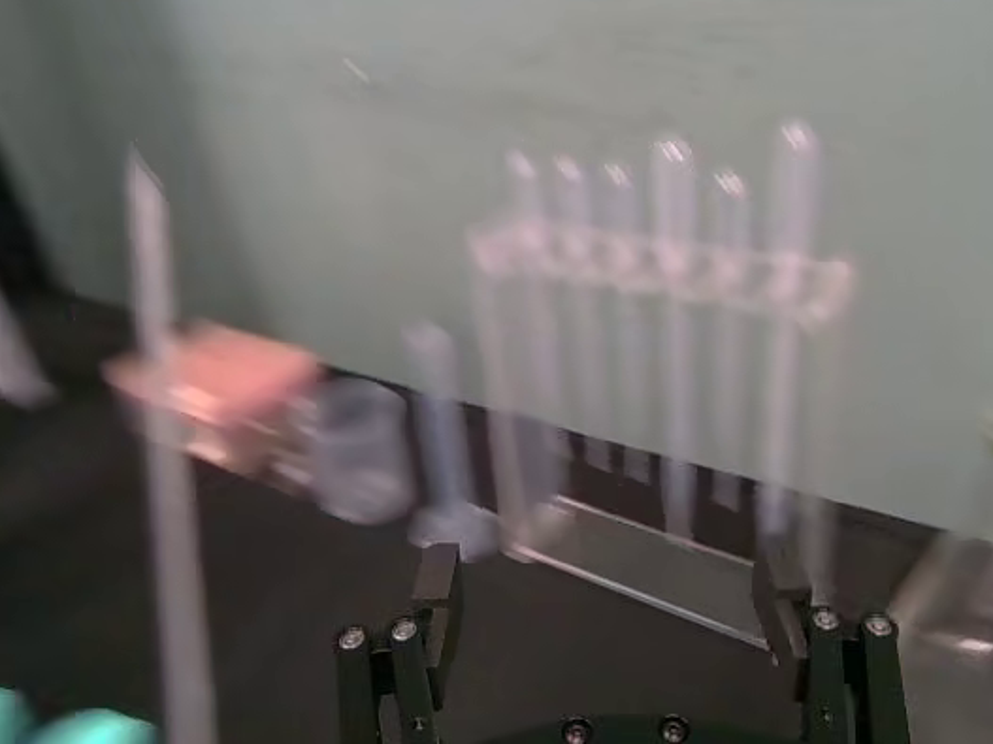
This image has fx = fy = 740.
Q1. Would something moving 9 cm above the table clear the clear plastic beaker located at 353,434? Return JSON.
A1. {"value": true}

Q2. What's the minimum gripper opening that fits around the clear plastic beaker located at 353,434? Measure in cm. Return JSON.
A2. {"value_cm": 5.3}

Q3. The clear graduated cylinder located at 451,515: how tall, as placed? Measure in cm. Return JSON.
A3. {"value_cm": 13.0}

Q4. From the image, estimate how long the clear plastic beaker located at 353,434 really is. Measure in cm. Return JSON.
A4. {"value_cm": 8.8}

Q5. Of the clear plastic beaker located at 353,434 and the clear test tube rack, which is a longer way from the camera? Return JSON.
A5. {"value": "clear plastic beaker"}

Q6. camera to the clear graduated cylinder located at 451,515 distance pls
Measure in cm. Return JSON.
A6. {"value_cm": 42.4}

